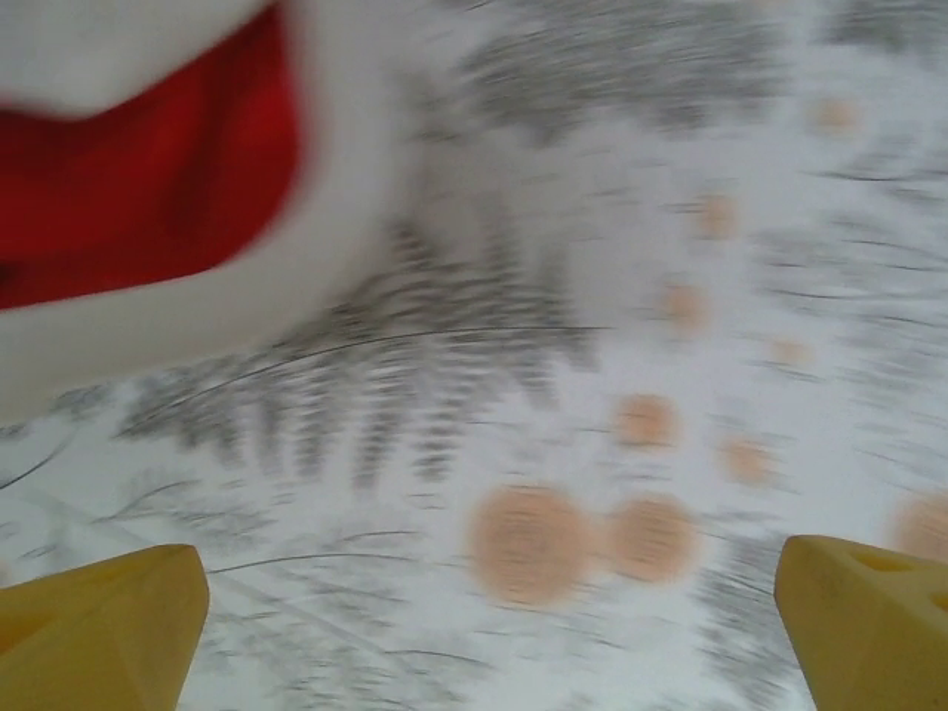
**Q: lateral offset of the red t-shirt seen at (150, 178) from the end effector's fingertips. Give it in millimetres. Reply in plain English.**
The horizontal offset in the image from the tool tip to the red t-shirt seen at (150, 178) is 114 mm to the left.

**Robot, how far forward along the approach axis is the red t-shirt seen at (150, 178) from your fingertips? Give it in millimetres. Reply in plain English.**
Counting only the direction the gripper points, the red t-shirt seen at (150, 178) is ahead of the jaw tips by 132 mm.

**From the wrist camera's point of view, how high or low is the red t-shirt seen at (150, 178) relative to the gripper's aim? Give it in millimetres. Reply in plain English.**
In the eye-in-hand camera, the up/down gap between the gripper's aim and the red t-shirt seen at (150, 178) is 41 mm up.

